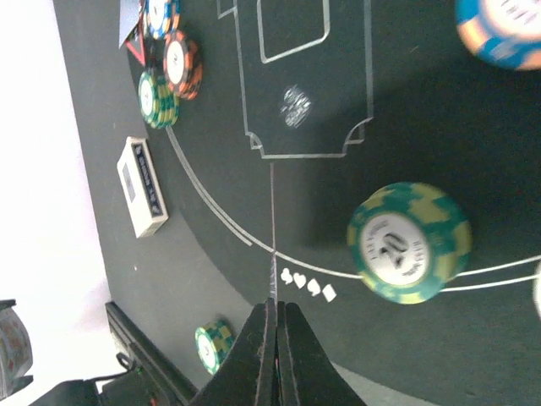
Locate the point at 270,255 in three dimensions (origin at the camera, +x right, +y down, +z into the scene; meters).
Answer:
(0.002, 0.031, 0.201)

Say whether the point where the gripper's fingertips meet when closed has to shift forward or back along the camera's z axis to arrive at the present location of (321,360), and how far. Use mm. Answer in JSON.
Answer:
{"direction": "back", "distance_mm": 36}

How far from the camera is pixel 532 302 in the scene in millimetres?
98

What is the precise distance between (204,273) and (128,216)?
0.23m

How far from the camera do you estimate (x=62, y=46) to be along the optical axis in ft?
2.03

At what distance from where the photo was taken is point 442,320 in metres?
0.12

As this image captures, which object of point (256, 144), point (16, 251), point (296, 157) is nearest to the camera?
point (296, 157)

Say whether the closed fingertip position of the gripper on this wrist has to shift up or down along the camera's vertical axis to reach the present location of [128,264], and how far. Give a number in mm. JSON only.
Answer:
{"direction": "down", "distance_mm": 59}

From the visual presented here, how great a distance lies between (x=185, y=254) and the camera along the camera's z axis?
31.4 cm

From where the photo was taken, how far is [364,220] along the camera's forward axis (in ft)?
0.41

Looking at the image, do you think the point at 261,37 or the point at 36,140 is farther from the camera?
the point at 36,140

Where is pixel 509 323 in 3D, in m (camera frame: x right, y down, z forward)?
(0.077, 0.038, 0.104)

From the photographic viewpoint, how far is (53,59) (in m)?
0.67

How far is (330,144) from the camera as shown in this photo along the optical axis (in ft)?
0.49

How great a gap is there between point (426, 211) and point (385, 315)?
5.7 cm

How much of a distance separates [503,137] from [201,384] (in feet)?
1.16

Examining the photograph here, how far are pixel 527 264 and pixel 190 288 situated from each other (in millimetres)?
277

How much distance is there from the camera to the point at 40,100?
0.66 m

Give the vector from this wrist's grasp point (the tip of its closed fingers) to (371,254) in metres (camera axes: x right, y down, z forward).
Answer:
(0.037, -0.014, 0.029)

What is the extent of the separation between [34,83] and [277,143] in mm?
702

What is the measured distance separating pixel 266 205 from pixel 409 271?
9.8cm

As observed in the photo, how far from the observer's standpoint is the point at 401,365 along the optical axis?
0.460 ft

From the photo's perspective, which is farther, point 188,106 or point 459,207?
point 188,106

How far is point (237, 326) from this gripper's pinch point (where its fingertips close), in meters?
0.17

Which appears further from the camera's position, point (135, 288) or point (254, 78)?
point (135, 288)

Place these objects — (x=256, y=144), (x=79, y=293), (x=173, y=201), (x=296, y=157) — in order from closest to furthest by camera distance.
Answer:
(x=296, y=157)
(x=256, y=144)
(x=173, y=201)
(x=79, y=293)

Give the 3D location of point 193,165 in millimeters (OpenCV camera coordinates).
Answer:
(-59, -31, 263)
